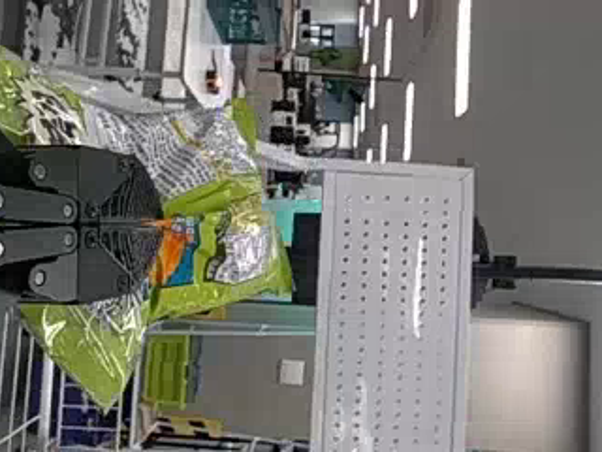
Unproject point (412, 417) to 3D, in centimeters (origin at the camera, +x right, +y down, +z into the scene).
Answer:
(14.1, 24.1, 51.3)

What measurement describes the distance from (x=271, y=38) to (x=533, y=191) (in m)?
1.980

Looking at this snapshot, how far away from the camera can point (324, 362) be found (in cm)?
51.2

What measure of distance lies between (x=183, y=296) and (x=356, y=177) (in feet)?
1.090

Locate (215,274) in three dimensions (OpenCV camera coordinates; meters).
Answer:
(-0.050, 0.028, 0.237)

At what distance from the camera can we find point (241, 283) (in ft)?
0.827

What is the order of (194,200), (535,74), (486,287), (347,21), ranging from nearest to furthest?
(194,200)
(486,287)
(535,74)
(347,21)

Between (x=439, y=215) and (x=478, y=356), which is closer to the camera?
(x=439, y=215)

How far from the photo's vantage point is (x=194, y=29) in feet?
4.897

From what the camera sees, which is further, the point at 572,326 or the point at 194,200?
the point at 572,326

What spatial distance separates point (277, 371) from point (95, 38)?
2104 mm

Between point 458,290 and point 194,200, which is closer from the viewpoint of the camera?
point 194,200

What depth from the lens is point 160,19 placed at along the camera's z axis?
9.453ft

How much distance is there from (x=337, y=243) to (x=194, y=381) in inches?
69.25

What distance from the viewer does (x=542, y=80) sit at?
2.670 m

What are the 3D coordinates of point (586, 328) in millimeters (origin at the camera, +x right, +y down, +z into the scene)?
(1488, 536, 2116)

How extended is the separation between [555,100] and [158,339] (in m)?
2.682

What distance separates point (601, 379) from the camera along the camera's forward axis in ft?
6.597

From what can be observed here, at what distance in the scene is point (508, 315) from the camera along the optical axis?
227.4cm

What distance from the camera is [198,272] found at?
0.231m

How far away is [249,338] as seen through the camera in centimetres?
219.2

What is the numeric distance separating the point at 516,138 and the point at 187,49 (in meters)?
2.465

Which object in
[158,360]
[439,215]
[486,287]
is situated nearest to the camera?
[439,215]
